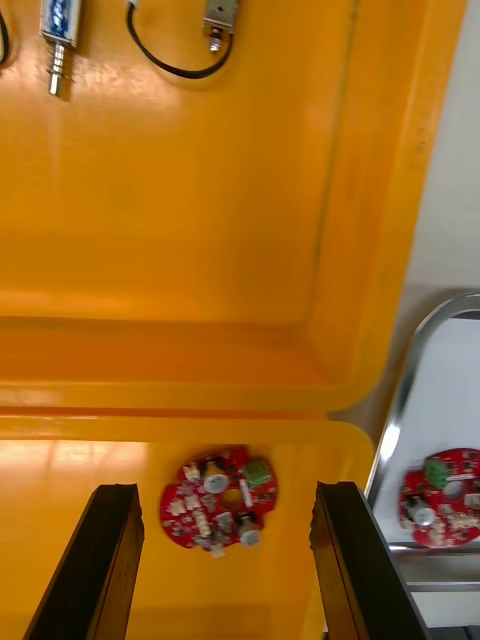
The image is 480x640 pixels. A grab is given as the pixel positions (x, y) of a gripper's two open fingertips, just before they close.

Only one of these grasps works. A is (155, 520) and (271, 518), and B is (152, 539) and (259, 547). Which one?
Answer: A

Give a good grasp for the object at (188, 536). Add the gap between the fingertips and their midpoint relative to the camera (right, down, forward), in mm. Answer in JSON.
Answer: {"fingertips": [[153, 489], [275, 477]], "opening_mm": 90, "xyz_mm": [-11, 128, 288]}

